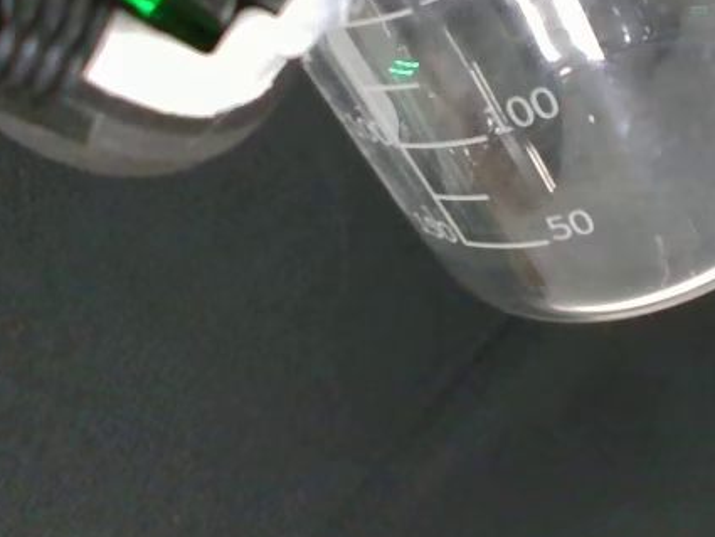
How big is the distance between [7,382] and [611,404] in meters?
0.230

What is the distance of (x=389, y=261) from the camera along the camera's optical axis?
32.0 centimetres

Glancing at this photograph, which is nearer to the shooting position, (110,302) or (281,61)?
(281,61)

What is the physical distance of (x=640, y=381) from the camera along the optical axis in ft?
1.326

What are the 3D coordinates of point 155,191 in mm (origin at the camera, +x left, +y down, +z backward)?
(52, -20, -271)

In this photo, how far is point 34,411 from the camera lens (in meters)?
0.277

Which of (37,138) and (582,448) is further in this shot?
(582,448)

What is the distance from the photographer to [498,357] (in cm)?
35.9

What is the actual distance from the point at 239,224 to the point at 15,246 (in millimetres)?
59

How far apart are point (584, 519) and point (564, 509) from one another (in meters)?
0.015

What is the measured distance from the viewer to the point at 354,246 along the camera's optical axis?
31.1cm

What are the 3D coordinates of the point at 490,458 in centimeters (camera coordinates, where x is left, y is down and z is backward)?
(-4.9, 7.0, -37.6)

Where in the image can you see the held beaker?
[621,81]

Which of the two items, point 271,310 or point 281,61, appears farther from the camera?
point 271,310

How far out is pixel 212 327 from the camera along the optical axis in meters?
0.295

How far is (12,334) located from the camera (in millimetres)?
267

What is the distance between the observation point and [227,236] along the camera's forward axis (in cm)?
28.7

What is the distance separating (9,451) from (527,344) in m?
0.175
